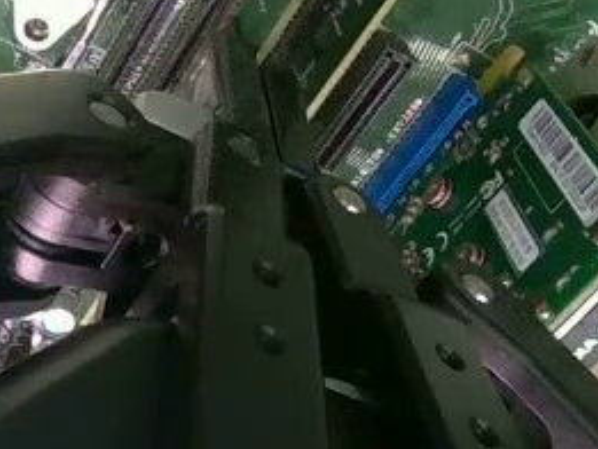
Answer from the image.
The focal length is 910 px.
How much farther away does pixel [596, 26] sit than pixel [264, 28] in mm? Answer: Approximately 28mm
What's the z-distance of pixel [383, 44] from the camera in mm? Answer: Approximately 188mm
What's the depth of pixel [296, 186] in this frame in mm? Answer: Approximately 137mm
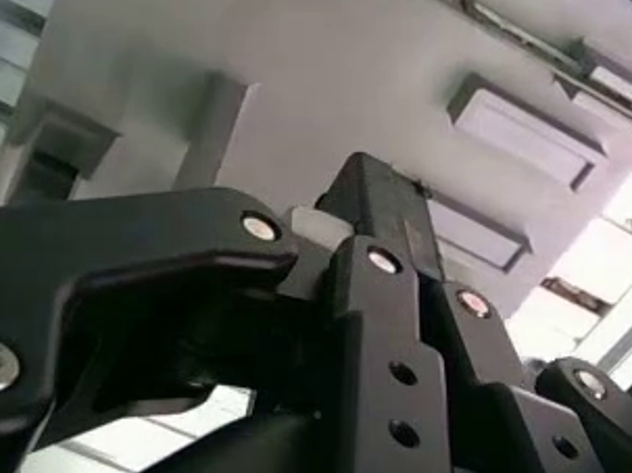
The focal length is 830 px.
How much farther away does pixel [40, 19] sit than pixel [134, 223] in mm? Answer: Approximately 197mm
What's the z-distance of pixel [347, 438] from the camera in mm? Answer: Approximately 80mm
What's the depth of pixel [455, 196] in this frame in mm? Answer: Approximately 323mm
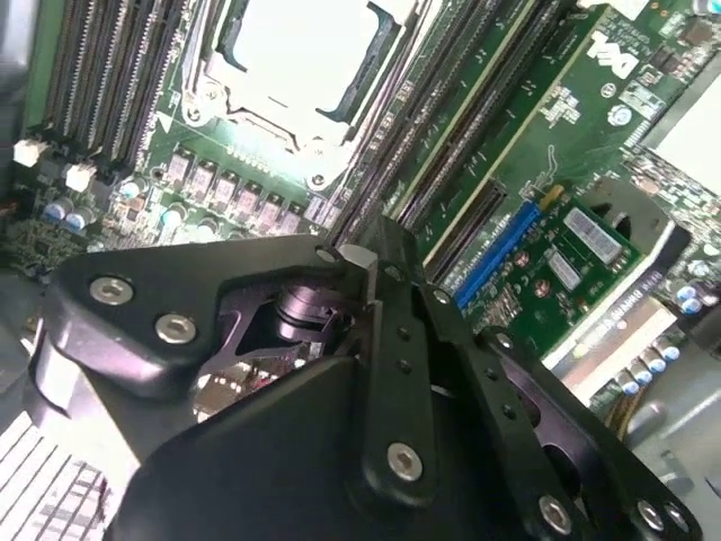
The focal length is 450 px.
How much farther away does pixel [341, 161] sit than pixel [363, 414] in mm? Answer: Approximately 115mm
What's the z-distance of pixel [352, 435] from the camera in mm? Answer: Approximately 70mm
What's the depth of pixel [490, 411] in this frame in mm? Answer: Approximately 84mm
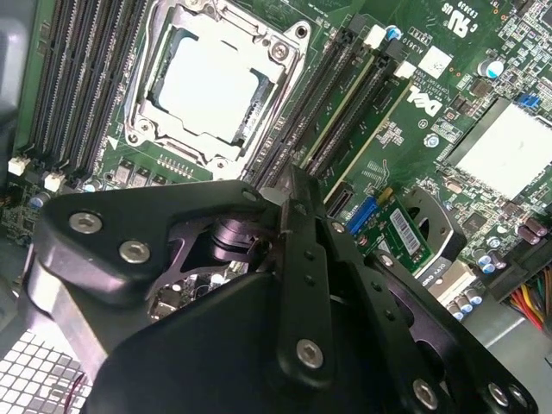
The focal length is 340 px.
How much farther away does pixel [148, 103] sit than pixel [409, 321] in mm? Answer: Approximately 71mm
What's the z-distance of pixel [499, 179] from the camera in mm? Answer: Approximately 193mm
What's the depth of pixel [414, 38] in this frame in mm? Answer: Approximately 167mm
